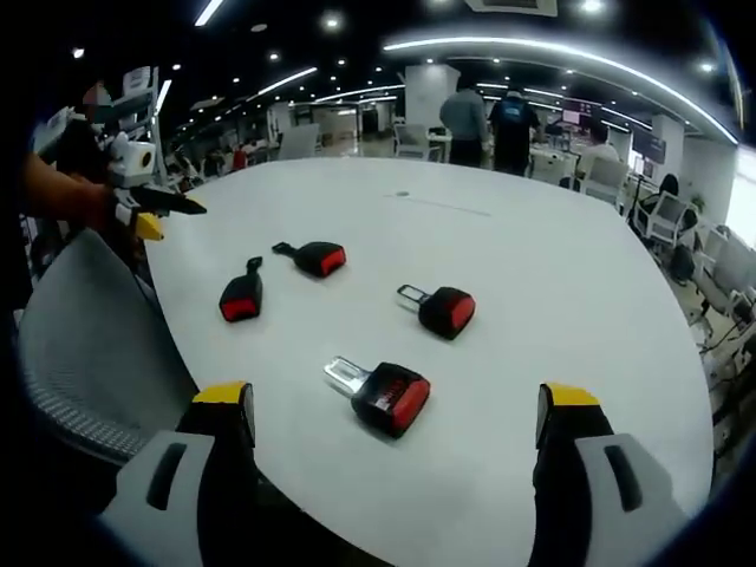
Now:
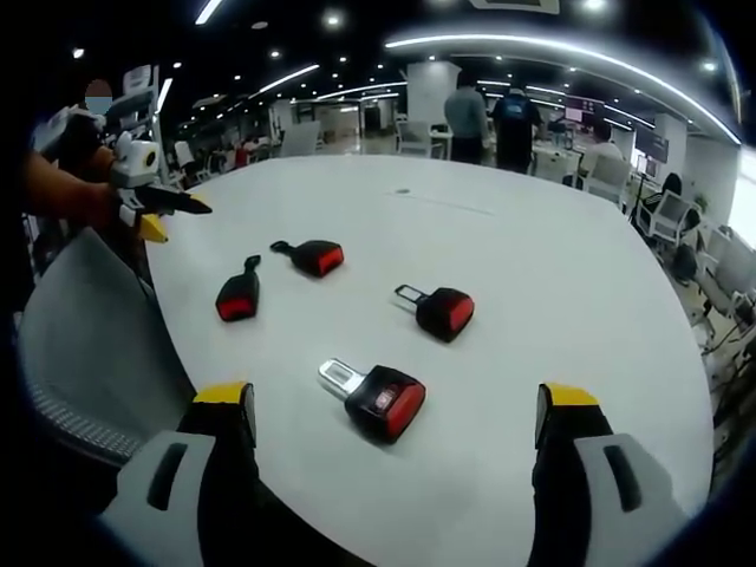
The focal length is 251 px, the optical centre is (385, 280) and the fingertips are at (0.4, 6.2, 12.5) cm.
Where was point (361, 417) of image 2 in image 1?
[368, 413]
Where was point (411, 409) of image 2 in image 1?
[416, 405]
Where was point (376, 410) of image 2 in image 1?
[382, 406]
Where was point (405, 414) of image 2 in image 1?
[411, 409]
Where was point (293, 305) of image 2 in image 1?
[297, 305]
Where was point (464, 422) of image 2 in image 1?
[467, 417]
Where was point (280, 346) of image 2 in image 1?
[285, 346]
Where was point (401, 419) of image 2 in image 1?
[406, 415]
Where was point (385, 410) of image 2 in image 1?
[391, 406]
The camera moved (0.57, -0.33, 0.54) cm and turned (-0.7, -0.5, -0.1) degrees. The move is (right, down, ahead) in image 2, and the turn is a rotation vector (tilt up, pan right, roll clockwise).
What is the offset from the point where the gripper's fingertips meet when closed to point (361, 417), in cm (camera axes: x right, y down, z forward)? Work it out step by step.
Match in image 1: (368, 413)
Lens distortion: too large to triangulate
Estimated depth ≈ 16.0 cm
Right of the camera ≈ -1.7 cm
Down from the camera ≈ 9.9 cm
From the fingertips = (right, down, depth) − fingertips = (-1.7, 9.9, 16.0) − (0.4, 6.2, 12.5) = (-2.1, 3.7, 3.5) cm
Between the fingers? no
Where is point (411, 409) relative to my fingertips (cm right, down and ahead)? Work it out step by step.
Match in image 1: (416, 405)
Lens distortion: small
Without the rotation = (416, 405) rotated by (0.7, 0.5, 0.1) degrees = (418, 401)
Shift in y = 401 − 409 = -8 px, too small to triangulate
Estimated depth ≈ 16.7 cm
Right of the camera ≈ 2.0 cm
Down from the camera ≈ 9.5 cm
From the fingertips = (right, down, depth) − fingertips = (2.0, 9.5, 16.7) − (0.4, 6.2, 12.5) = (1.6, 3.3, 4.2) cm
Between the fingers? no
